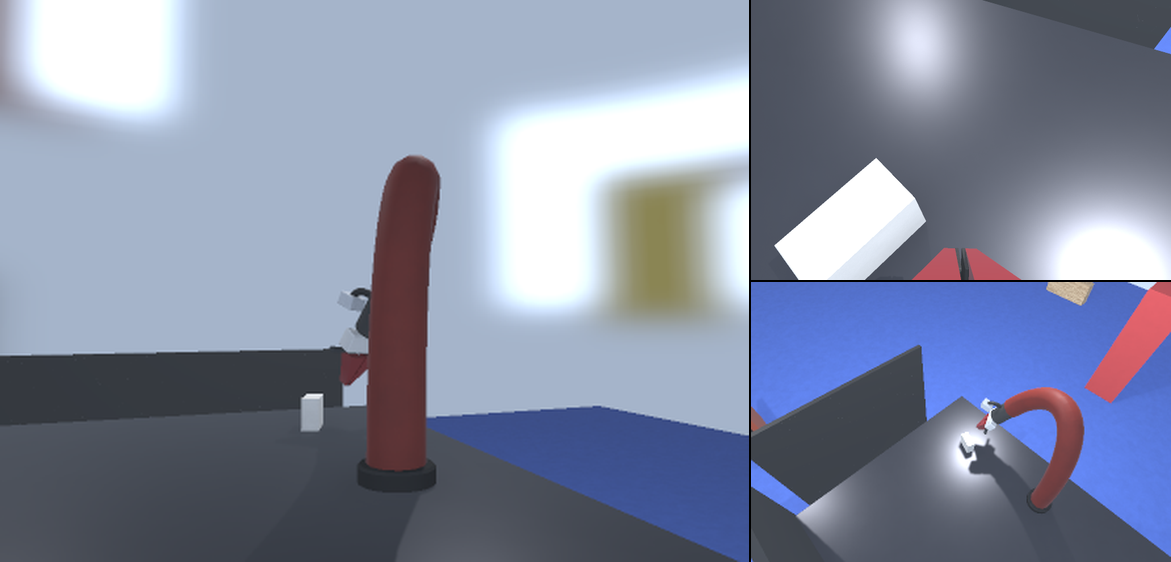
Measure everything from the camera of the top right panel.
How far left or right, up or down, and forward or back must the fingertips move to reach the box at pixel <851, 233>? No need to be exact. 5 cm to the left; 0 cm up; 3 cm forward
